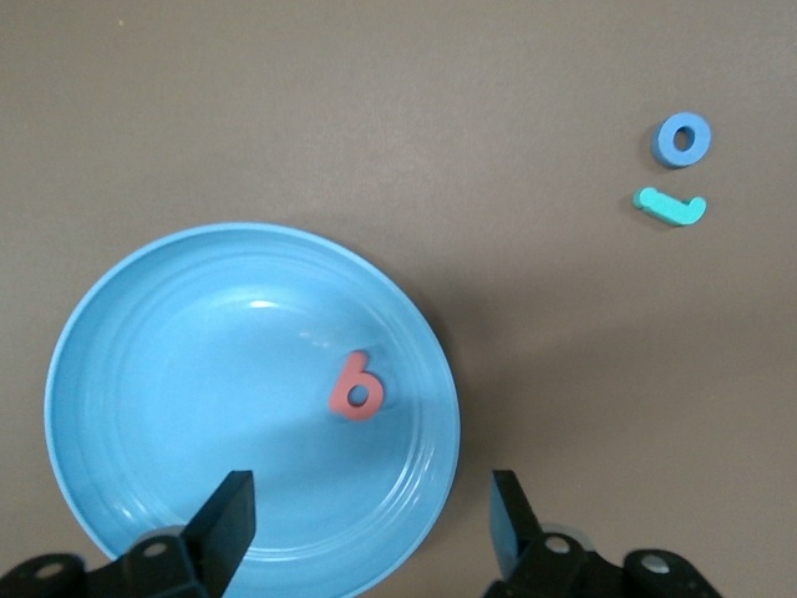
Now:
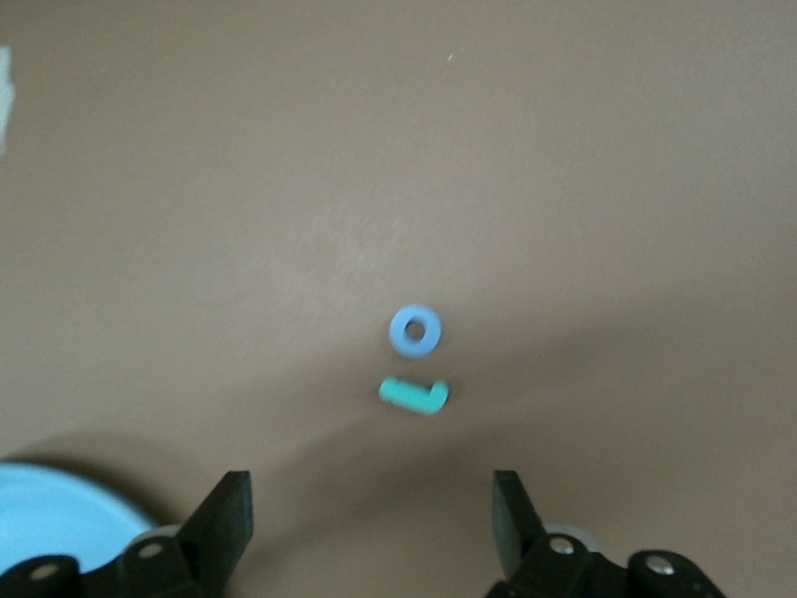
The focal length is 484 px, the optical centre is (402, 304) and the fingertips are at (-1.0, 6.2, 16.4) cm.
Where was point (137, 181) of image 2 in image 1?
out of view
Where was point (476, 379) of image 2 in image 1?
[731, 199]
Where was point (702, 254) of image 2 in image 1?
out of view
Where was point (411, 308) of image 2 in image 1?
[684, 116]
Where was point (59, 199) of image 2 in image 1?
out of view
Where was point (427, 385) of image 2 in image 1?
[685, 199]
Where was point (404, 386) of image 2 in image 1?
[661, 197]
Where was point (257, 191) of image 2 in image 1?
out of view
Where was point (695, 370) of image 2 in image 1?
out of view
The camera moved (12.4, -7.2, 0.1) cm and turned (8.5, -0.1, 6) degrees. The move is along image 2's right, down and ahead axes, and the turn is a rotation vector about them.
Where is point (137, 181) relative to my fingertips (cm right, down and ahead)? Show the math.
Same point in image 1: out of view, so can't triangulate
Depth ≈ 24.4 cm
Right of the camera ≈ -13.5 cm
Down from the camera ≈ -6.3 cm
Offset = (right, down, depth) - fingertips = (-13.5, -6.3, 24.4) - (-1.0, 6.2, 16.4) = (-12.5, -12.5, 8.0) cm
Between the fingers? no
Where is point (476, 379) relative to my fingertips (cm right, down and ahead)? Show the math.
Same point in image 1: (731, 199)
Lens distortion: small
With the camera's turn undone = (731, 199) rotated by (-8.5, 0.1, -6) degrees = (715, 239)
Parallax in x = 715 - 476 = 239 px
Pixels from centre = 715 - 402 = 313 px
Depth = (focal length · move right - pixels from centre · move ahead) / parallax = (484 · 12.4 - 313 · 0.1) / 239 = (6001.6 - 31.3) / 239 = 5970.3 / 239 = 25.0 cm
Right of the camera = (x - centre x) · depth / focal length = (476 - 402) · 25.0 / 484 = 3.8 cm
Down from the camera = (y - centre y) · depth / focal length = (379 - 304) · 25.0 / 484 = 3.9 cm
Offset = (right, down, depth) - fingertips = (3.8, 3.9, 25.0) - (-1.0, 6.2, 16.4) = (4.8, -2.3, 8.6) cm
Between the fingers? no
